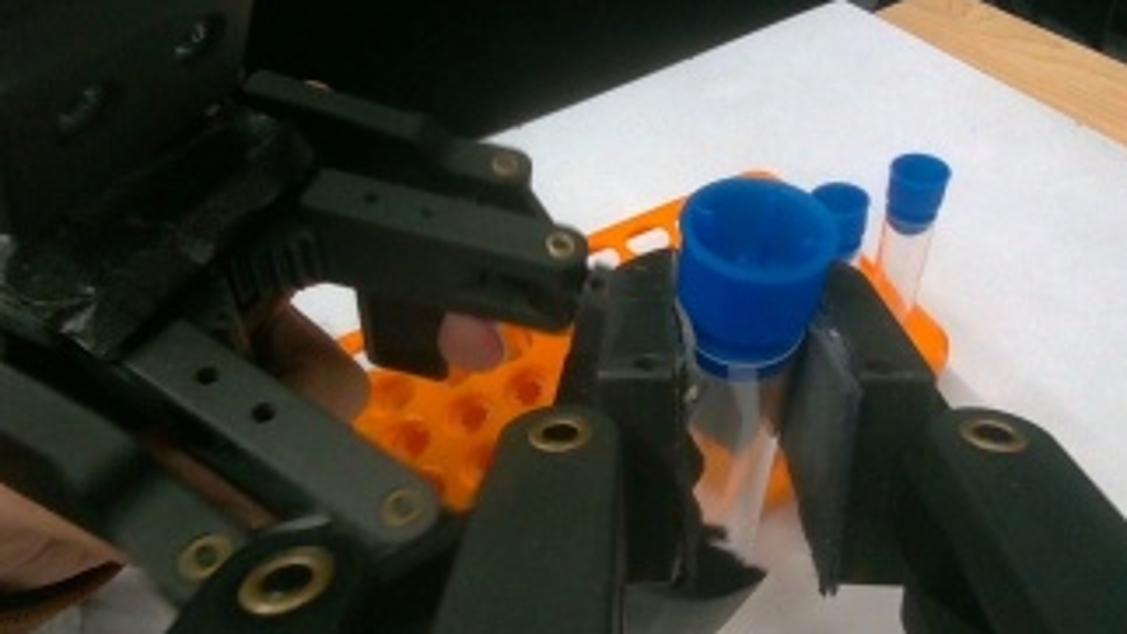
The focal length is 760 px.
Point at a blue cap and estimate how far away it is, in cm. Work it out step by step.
Pixel: (757, 246)
Opposite edges: (756, 180), (756, 369)
Size in pixels = 369 − 180 = 189 px
True size ≈ 1.9 cm
Depth = focal length × true size ÷ size in pixels = 760 × 1.9 ÷ 189 = 7.6 cm
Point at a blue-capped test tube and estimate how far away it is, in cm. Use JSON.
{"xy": [918, 169], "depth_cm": 21.2}
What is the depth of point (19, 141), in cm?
10.2
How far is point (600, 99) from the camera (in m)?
0.482
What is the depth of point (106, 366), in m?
0.101
